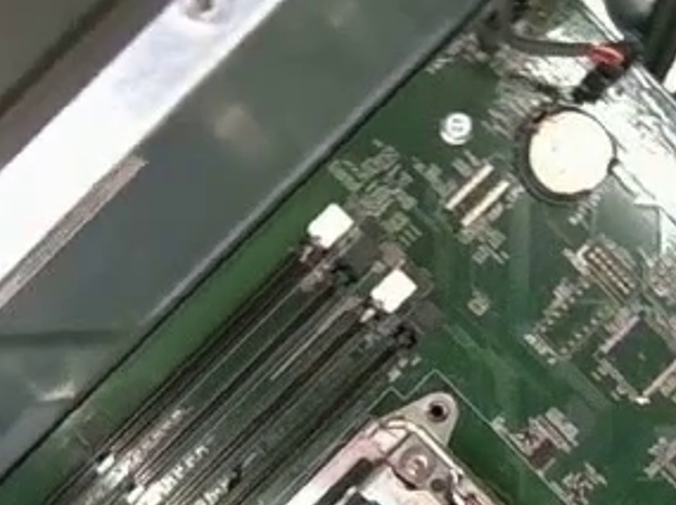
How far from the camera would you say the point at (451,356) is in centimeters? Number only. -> 22.9
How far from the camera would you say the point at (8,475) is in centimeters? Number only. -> 22.8
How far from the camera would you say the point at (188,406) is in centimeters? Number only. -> 22.7
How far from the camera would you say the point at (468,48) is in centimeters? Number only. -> 23.4
